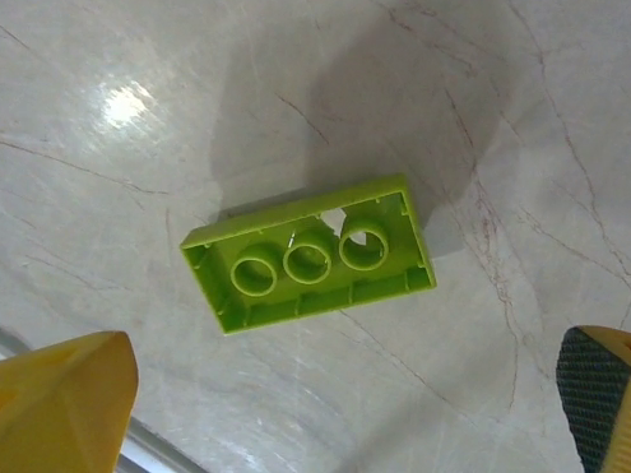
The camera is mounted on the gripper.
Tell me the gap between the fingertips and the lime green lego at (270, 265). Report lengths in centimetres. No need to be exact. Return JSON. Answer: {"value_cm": 5}
